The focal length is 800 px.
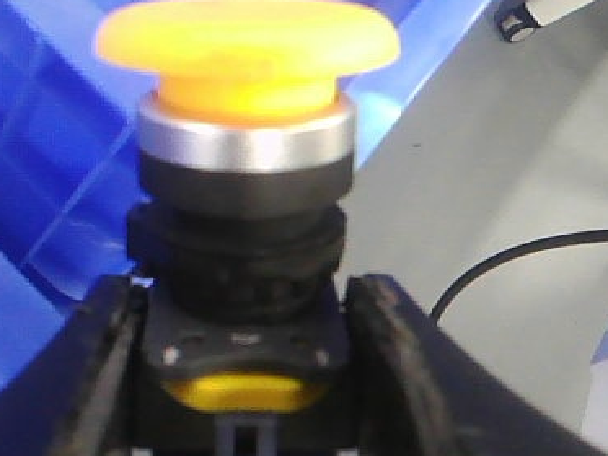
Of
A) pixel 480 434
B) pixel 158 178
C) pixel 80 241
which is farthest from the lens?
pixel 80 241

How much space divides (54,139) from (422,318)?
0.438ft

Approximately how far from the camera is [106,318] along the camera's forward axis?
101 mm

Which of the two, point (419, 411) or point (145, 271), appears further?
point (145, 271)

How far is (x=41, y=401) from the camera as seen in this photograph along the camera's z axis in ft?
0.267

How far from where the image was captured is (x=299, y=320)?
10.8 cm

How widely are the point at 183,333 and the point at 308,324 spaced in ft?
0.055

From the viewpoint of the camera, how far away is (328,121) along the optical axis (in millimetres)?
96

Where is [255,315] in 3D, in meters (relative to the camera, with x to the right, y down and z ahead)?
(-0.006, 0.011, 0.104)

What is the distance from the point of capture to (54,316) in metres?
0.145

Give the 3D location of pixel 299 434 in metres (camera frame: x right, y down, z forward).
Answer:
(-0.001, 0.026, 0.105)

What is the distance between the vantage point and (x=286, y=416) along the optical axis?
0.345ft

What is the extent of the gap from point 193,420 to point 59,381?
23 millimetres

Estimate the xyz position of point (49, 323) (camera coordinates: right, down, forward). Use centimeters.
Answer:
(-4.6, 1.7, 14.4)

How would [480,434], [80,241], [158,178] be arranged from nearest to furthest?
[480,434]
[158,178]
[80,241]

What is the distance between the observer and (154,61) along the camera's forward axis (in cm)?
8.8

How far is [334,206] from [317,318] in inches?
0.60

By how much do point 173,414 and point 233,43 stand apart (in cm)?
4.8

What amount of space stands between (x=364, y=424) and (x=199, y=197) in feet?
0.117

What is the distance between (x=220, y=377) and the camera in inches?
4.01

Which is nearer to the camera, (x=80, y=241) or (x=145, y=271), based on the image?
(x=145, y=271)

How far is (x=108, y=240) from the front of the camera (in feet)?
0.775
